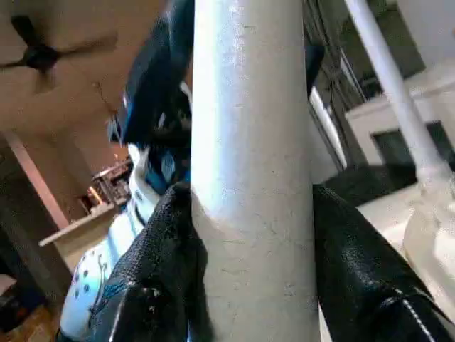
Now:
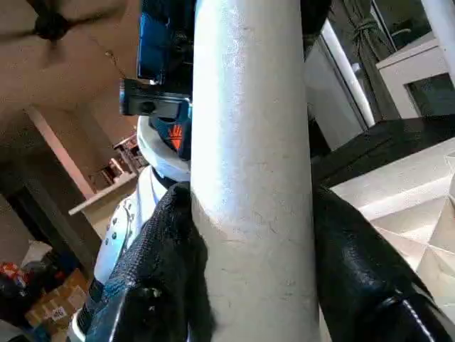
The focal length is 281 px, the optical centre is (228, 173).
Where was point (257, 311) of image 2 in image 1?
moved
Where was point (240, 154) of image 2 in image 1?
moved
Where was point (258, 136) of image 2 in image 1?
moved
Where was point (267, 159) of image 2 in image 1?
moved
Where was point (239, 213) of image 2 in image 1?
moved
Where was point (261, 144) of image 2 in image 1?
moved
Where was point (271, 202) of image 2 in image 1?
moved
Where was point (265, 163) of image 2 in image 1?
moved
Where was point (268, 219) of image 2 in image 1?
moved
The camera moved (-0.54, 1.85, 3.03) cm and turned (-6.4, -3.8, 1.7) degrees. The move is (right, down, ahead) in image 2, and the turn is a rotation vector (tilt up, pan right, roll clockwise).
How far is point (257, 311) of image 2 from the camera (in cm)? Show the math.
Match in image 1: it moved, so can't triangulate
Depth by eye ≈ 7.4 cm
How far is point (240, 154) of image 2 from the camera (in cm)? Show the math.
Match in image 1: it moved, so can't triangulate
Depth by eye ≈ 8.4 cm
